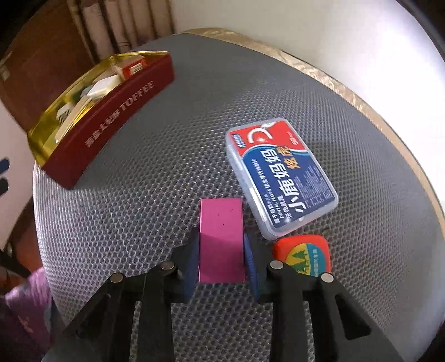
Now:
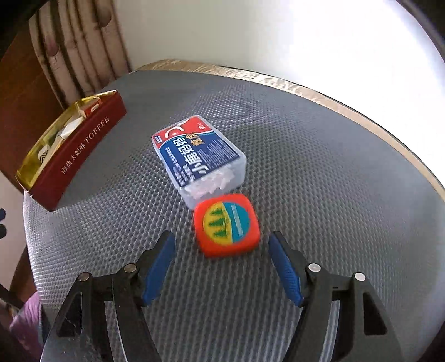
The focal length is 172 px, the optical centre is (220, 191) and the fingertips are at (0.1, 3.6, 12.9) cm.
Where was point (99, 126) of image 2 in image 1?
[140, 91]
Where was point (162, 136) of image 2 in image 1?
[244, 137]
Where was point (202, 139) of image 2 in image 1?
[297, 162]
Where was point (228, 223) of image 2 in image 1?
[307, 269]
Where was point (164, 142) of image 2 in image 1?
[248, 149]
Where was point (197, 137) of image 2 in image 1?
[291, 155]
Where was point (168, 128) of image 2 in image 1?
[250, 128]
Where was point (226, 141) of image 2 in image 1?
[321, 171]
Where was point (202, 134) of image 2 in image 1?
[296, 152]
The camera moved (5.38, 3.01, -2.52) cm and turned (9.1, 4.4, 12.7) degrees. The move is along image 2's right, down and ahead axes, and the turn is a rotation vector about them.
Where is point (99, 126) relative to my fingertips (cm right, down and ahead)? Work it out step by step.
Match in image 1: (140, 91)
Lens distortion: too large to triangulate
Estimated depth ≈ 20.7 cm
Right of the camera ≈ -19.2 cm
Down from the camera ≈ -10.2 cm
From the fingertips = (right, down, depth) - fingertips = (-19.2, -10.2, 20.7) - (0.1, 3.6, 12.9) = (-19.3, -13.8, 7.8) cm
Is that point where the fingertips would close? no
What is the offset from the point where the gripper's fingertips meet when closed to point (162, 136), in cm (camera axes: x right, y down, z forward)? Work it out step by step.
Match in image 1: (244, 137)
Lens distortion: too large to triangulate
Estimated depth ≈ 14.3 cm
Right of the camera ≈ -5.2 cm
Down from the camera ≈ -5.0 cm
From the fingertips = (right, down, depth) - fingertips = (-5.2, -5.0, 14.3) - (0.1, 3.6, 12.9) = (-5.3, -8.6, 1.4) cm
Is that point where the fingertips would close? no
